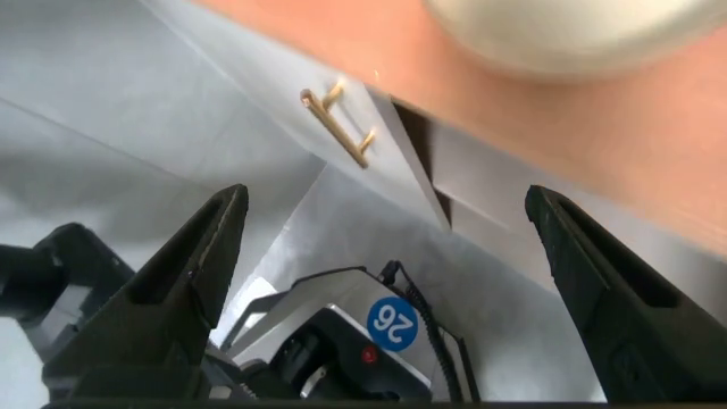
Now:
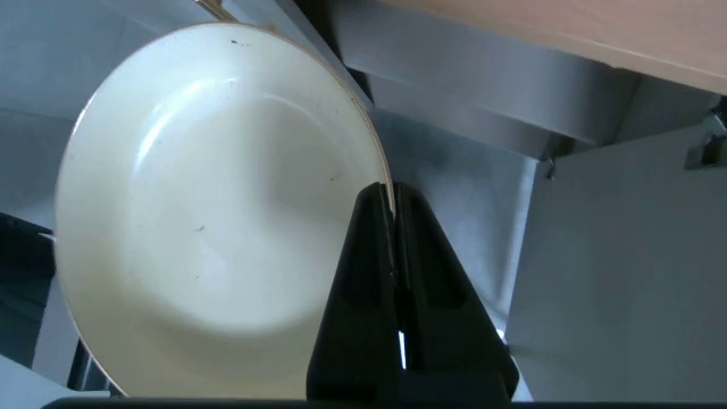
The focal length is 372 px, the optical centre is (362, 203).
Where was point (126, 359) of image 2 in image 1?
out of view
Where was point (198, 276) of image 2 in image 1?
out of view
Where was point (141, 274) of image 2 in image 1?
out of view
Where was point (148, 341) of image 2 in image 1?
out of view
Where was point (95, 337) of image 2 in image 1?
out of view
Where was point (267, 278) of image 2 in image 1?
out of view
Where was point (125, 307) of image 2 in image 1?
out of view
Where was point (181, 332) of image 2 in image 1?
out of view
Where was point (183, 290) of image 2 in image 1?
out of view
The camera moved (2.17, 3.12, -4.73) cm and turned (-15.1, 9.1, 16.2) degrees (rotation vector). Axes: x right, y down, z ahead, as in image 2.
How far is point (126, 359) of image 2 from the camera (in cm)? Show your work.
In image 1: out of view, so can't triangulate
Depth: about 16.2 cm
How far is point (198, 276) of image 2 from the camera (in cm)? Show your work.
In image 1: out of view, so can't triangulate
Depth: about 18.5 cm
